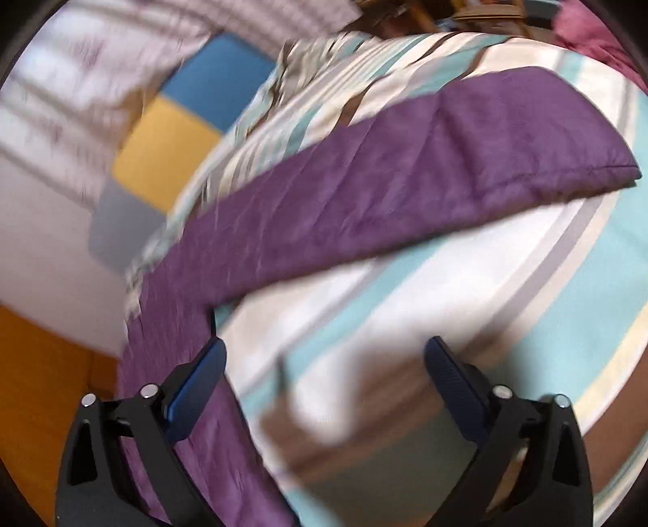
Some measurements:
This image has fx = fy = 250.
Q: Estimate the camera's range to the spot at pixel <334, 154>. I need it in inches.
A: It's 9.4 inches away.
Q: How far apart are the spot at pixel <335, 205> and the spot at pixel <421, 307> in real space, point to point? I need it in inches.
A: Just about 4.6 inches.
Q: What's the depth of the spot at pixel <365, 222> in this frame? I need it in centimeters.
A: 18.4 centimeters from the camera.
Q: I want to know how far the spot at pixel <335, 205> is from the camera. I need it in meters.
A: The camera is 0.210 meters from the spot at pixel <335, 205>.
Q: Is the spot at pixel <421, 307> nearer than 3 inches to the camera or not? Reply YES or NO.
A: NO.
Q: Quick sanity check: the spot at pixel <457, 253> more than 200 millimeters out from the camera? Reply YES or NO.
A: NO.
